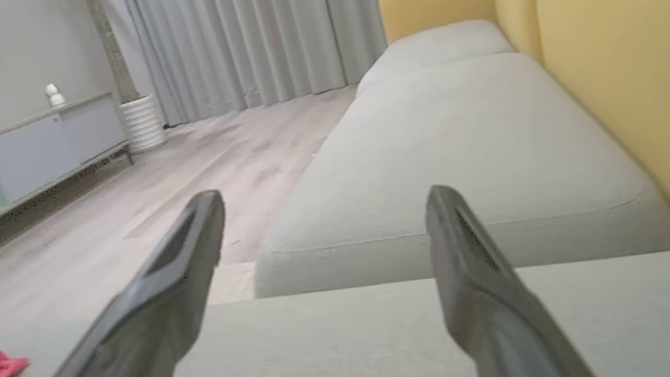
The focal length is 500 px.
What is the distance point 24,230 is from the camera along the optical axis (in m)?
2.50

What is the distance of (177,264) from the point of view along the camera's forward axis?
8.8cm

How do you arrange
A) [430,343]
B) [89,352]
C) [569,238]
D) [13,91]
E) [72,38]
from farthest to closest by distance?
[72,38], [13,91], [569,238], [430,343], [89,352]

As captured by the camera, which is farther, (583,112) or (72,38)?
(72,38)

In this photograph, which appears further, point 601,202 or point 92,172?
point 92,172

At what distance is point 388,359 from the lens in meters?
0.39

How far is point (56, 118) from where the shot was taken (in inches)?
105.80

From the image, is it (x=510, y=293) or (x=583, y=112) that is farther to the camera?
(x=583, y=112)

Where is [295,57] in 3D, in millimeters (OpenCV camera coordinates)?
(-317, -1044, 3958)

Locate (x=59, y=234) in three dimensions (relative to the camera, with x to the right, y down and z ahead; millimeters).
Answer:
(-1261, 211, 2262)

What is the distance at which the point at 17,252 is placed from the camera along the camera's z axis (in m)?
2.17

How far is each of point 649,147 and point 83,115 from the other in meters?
2.94

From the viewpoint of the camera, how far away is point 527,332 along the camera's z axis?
76mm

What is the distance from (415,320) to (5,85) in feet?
10.58

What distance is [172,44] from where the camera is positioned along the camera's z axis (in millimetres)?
4119

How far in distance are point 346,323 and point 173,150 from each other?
10.303 feet

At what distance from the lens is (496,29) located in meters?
2.18

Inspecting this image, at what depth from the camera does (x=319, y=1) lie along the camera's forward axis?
3.76 m

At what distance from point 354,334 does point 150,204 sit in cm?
209.4

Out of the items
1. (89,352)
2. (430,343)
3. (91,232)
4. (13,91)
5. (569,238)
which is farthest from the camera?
(13,91)

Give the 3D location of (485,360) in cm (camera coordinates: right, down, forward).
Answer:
(2.3, 2.6, 7.9)

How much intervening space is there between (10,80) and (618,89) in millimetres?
3214

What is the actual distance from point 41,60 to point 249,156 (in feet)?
5.44
